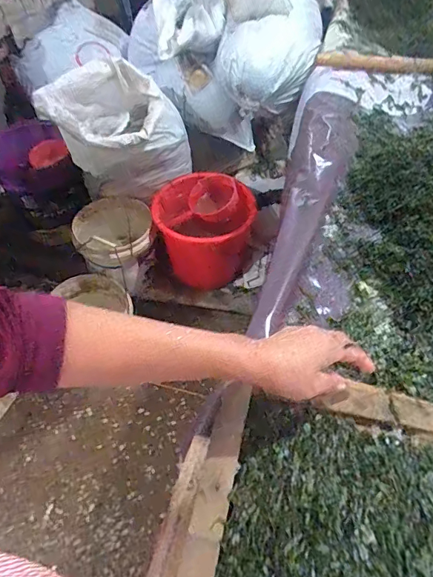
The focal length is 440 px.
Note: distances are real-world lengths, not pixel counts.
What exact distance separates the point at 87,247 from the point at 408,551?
1200 mm

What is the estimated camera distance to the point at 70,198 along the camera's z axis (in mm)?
1545

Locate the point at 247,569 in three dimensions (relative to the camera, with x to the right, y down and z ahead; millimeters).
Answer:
(28, 254, 405)

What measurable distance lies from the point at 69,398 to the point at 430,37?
5.411 feet

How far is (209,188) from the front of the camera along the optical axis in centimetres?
152.4

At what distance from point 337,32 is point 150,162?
800mm

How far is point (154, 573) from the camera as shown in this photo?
0.538 m

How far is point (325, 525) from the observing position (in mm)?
426

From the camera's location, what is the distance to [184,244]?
1.484 m

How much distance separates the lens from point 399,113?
46.57 inches

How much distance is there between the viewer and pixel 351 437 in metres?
0.479

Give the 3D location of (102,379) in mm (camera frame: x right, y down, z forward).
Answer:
(-102, 81, 394)

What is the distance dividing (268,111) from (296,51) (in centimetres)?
20.6

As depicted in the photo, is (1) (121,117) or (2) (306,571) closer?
(2) (306,571)

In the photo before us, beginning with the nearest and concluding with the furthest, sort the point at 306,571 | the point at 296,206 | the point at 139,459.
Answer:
the point at 306,571 → the point at 296,206 → the point at 139,459

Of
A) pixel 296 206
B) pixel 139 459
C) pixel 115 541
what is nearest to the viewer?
pixel 296 206

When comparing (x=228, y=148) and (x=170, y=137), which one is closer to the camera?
(x=170, y=137)

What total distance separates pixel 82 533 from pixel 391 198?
1209 millimetres

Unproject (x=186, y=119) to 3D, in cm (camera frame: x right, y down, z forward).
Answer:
(-10.9, -61.6, 156.8)

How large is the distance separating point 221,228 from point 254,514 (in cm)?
123.0

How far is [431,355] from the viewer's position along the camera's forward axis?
0.689m

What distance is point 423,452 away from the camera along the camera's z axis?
1.541 ft

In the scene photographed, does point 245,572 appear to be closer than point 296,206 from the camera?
Yes
